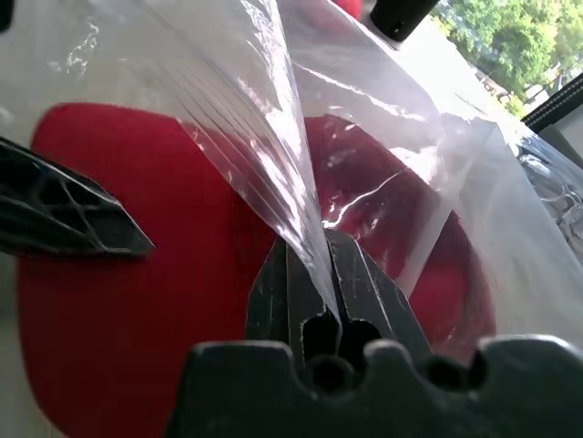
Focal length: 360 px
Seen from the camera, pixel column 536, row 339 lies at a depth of 5.9 cm.
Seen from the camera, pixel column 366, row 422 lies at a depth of 4.9 cm.
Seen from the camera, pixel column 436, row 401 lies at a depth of 5.1 cm.
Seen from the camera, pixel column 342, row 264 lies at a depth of 7.6 cm.
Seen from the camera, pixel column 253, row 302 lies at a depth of 6.9 cm.
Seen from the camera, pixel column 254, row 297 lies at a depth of 7.0 cm.
